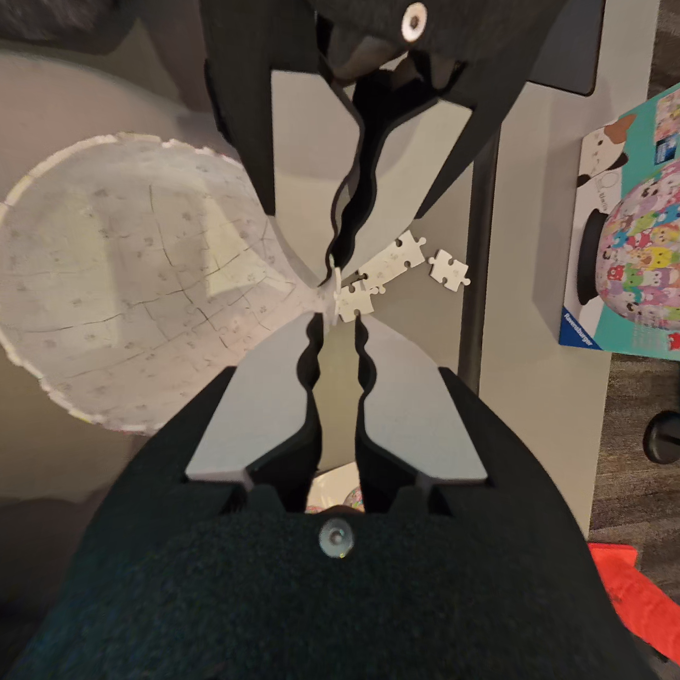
> I'm trying to figure out if pixel x=105, y=464 or pixel x=561, y=83 is closer to the camera. Which?
pixel x=105, y=464
> Along the viewing direction, how far away is the puzzle box near x=644, y=220? Report lengths in centimetres. Leave out the unit.
21.6
> Guess how far pixel x=607, y=430 is from the lens. Report lengths in centimetres. Leave out the unit.
121.5
> Is pixel x=106, y=50 more in the foreground than pixel x=362, y=131?
Nope.
> Is it pixel x=192, y=32 or pixel x=604, y=215 that's closer to the camera?
pixel x=192, y=32
> How far does pixel x=604, y=215 sit from the puzzle box near x=644, y=220? Report lengths in centimetres. Leave out the unit.
3.1
> What is the distance between pixel x=362, y=131 and pixel x=607, y=430, measured point to point? Report lengths in centimetres. Leave out the unit.
166.2
